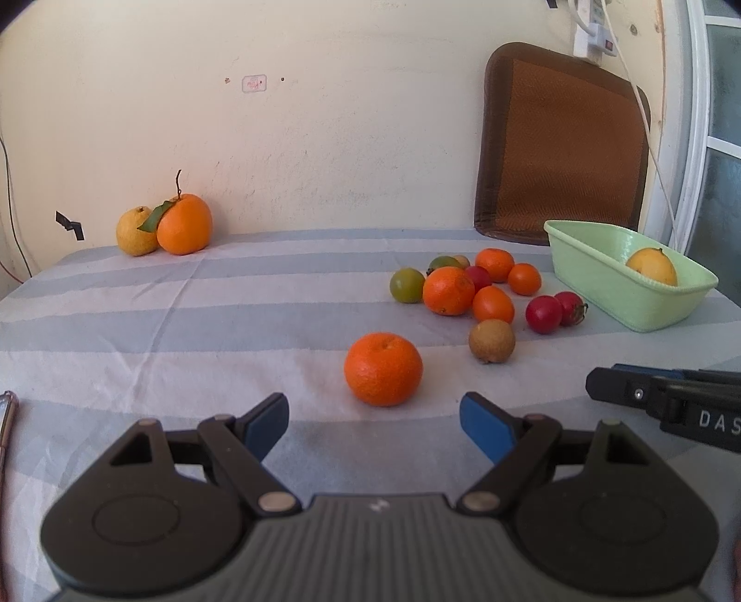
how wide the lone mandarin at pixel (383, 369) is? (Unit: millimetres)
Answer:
about 42 mm
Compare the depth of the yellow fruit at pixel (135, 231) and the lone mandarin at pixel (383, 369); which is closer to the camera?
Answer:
the lone mandarin
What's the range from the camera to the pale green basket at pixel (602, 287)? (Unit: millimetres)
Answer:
about 266 mm
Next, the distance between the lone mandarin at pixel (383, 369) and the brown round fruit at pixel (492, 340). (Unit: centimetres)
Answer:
about 7.5 cm
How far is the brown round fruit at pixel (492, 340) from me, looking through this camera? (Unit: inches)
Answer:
about 8.0 in
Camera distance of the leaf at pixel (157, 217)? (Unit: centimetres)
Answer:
about 36.0 cm
